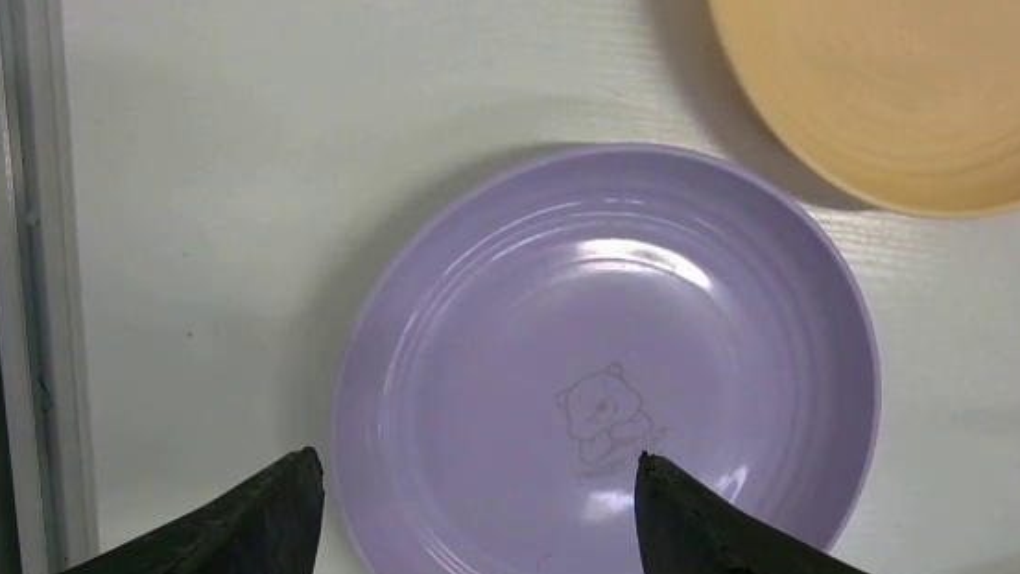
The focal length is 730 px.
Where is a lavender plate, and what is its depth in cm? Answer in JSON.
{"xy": [615, 301], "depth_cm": 26.1}
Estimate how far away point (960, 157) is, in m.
0.261
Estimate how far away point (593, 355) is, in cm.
26.5
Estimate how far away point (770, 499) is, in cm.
29.0
